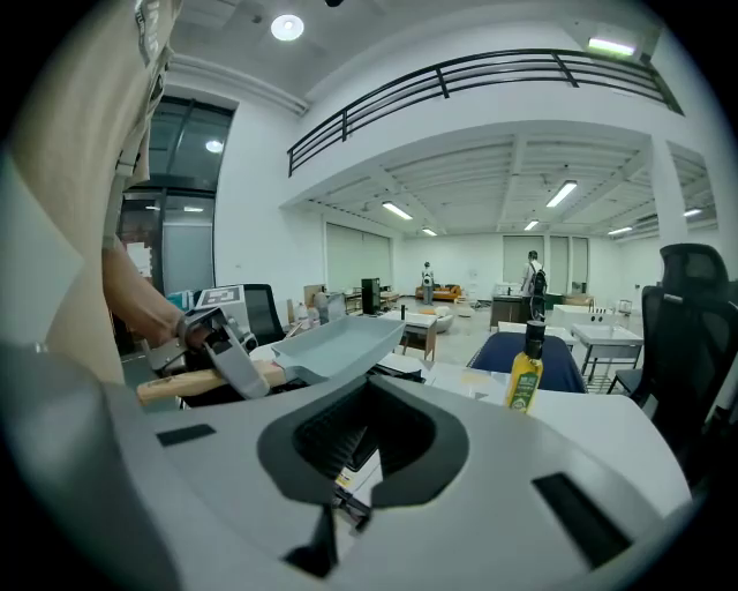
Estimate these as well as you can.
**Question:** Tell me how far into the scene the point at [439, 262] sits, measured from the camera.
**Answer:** About 5.874 m.

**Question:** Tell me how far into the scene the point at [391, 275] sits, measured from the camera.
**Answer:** About 6.729 m.

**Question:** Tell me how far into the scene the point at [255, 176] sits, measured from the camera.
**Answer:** About 2.542 m.

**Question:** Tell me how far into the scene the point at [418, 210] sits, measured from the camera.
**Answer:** About 3.914 m.

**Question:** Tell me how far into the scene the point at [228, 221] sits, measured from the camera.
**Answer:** About 2.354 m.

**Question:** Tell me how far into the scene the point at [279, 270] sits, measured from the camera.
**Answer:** About 3.224 m.

